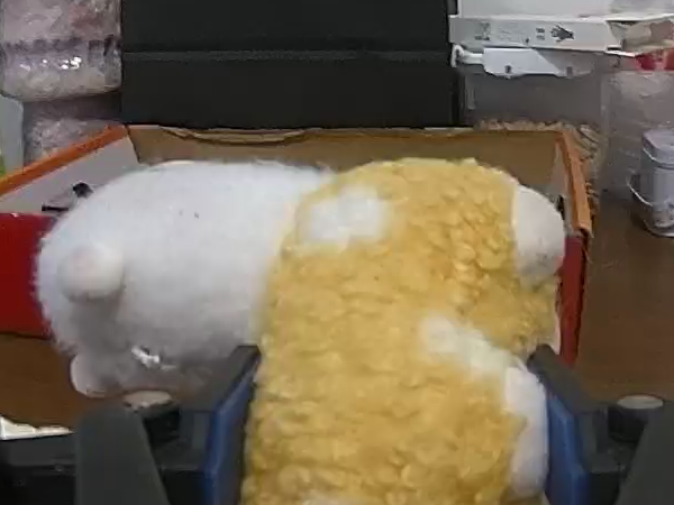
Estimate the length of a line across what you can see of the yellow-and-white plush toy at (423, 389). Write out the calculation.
Physical size: about 4.2 cm
Edge pixels: (257, 383), (544, 395)
Apparent size = sqrt((544 - 257)^2 + (395 - 383)^2) = 287 px
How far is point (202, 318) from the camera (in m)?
0.151
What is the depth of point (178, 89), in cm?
60.6
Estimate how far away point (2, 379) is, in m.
0.360
